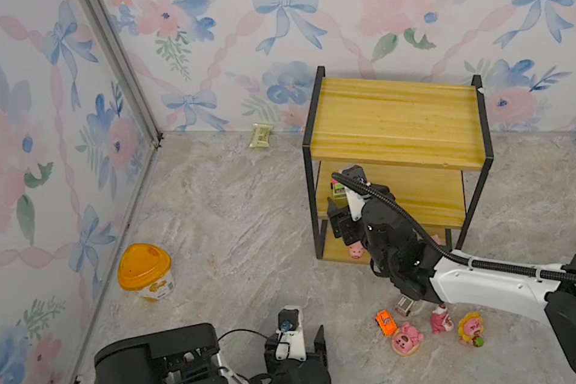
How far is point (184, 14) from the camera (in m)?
0.995
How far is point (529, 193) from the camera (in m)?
1.105
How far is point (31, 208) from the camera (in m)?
0.773
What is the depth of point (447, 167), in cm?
71.2
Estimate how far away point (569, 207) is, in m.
1.078
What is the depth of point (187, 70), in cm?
110.2
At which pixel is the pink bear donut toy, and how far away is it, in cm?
(406, 342), 84.6 cm
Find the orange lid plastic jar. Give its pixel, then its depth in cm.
(144, 269), 85.4 cm
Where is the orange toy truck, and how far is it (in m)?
(384, 320), 0.884 m
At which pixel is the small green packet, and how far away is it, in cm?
(260, 138), 119.9 cm
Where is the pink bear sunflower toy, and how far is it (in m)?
(472, 328), 0.847 m
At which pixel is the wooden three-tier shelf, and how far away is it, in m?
(431, 142), 0.746 m
